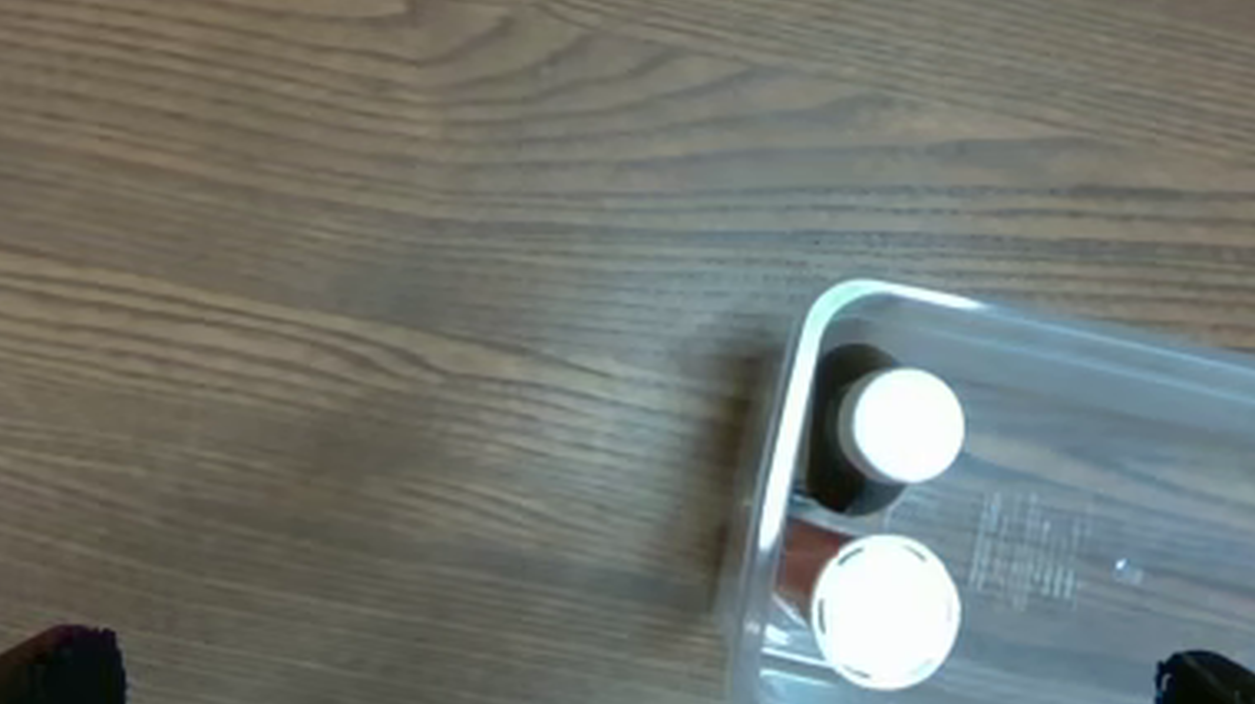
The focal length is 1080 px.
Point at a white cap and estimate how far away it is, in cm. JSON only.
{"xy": [886, 609], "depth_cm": 24.3}
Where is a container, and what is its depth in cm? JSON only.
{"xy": [1197, 500], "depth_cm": 40.1}
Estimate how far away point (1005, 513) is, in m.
0.39
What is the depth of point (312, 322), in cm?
38.0
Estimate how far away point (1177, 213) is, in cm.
41.5
